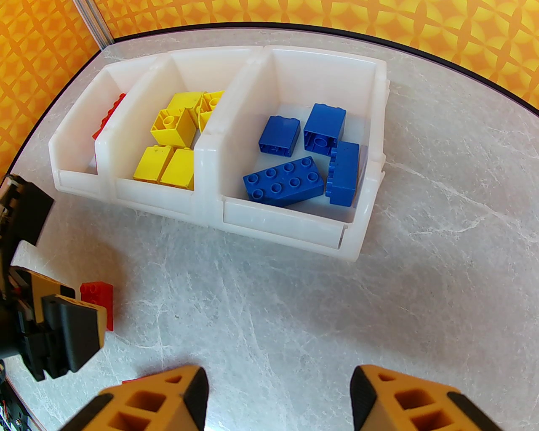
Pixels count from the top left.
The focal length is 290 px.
Camera-to-blue bin at (353, 236) range (inches)? Leave out the unit.
Answer: 7.5
How much lateral travel brings the tool tip in line with the blue bin at (353, 236) (inches)? Leave out the unit. Use signs: + is left.
Answer: -2.1
